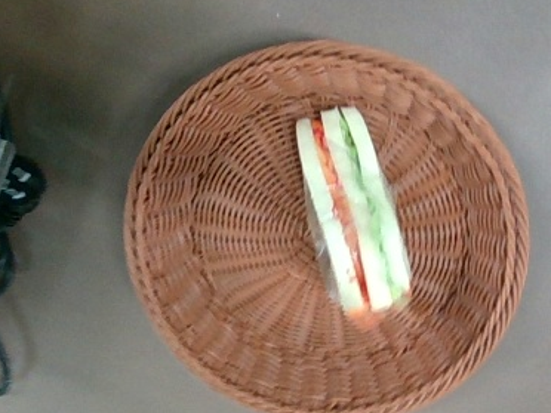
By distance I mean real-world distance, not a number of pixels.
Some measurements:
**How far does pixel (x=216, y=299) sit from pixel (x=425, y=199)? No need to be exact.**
Straight line: 19 cm.

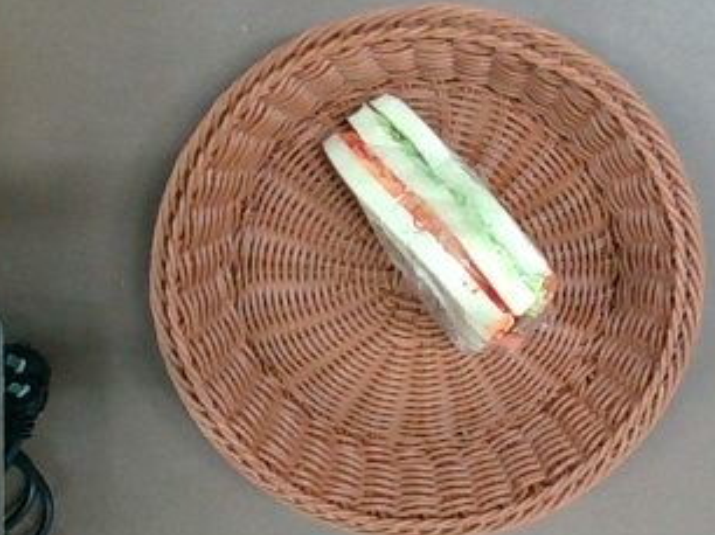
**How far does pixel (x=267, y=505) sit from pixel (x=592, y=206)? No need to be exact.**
Straight line: 27 cm.

